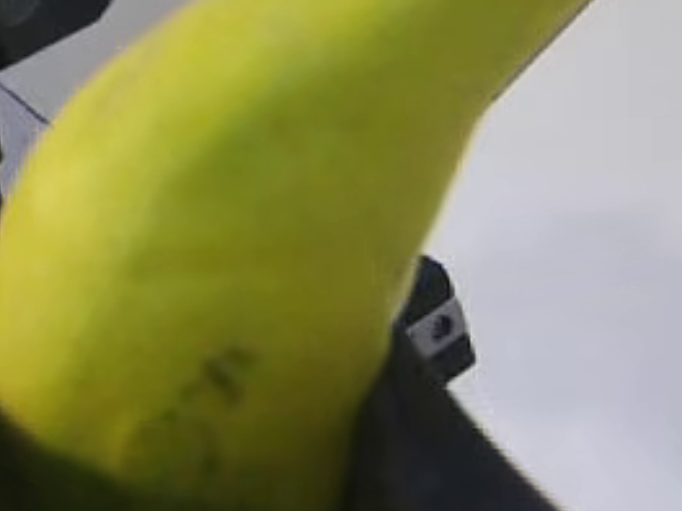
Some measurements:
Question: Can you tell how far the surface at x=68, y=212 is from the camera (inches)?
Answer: Somewhere near 3.3 in.

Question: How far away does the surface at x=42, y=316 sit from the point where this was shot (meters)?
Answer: Roughly 0.086 m from the viewpoint.

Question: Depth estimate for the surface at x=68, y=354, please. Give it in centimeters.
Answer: Depth: 8.6 cm.

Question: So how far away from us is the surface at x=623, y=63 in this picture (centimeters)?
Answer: It's 74.5 cm away.

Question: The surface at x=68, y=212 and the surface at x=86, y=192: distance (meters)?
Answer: 0.002 m or so.

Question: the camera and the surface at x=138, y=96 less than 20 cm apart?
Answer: yes

